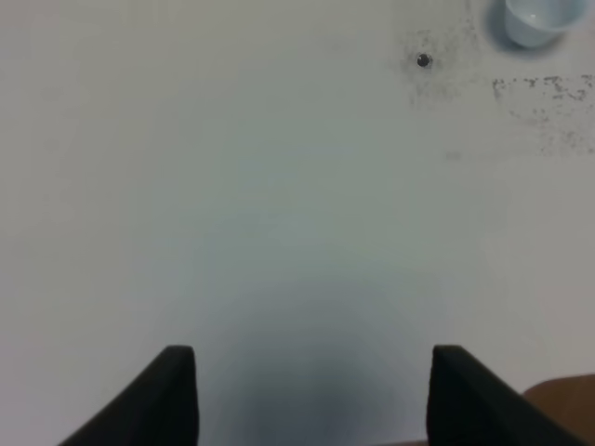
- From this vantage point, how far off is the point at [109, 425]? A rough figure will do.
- 9 cm
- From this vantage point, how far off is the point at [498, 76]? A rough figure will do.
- 41 cm
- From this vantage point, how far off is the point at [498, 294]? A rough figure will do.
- 36 cm
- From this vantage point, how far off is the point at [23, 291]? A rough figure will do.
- 35 cm
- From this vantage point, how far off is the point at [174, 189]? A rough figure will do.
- 38 cm
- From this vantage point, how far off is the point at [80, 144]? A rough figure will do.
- 39 cm
